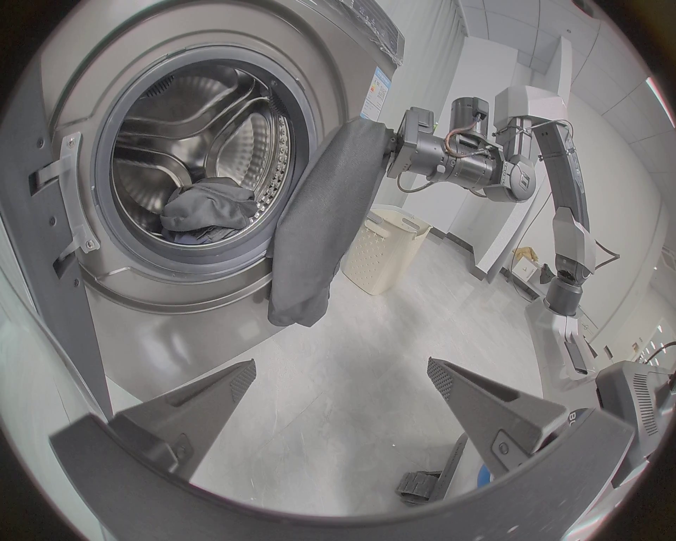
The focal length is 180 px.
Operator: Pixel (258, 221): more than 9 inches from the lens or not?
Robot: Yes.
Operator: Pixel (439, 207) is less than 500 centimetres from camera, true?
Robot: Yes.
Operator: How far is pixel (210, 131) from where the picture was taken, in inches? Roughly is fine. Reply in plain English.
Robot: The estimated depth of pixel (210, 131) from the camera is 12 inches.
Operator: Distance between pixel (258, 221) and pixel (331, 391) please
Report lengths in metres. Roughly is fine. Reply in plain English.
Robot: The real-world distance between pixel (258, 221) and pixel (331, 391) is approximately 0.47 metres.
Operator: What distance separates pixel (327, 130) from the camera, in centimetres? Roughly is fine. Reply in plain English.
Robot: In this image, the depth of pixel (327, 130) is roughly 26 centimetres.
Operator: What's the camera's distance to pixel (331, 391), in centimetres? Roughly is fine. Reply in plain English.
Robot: The range from the camera to pixel (331, 391) is 45 centimetres.
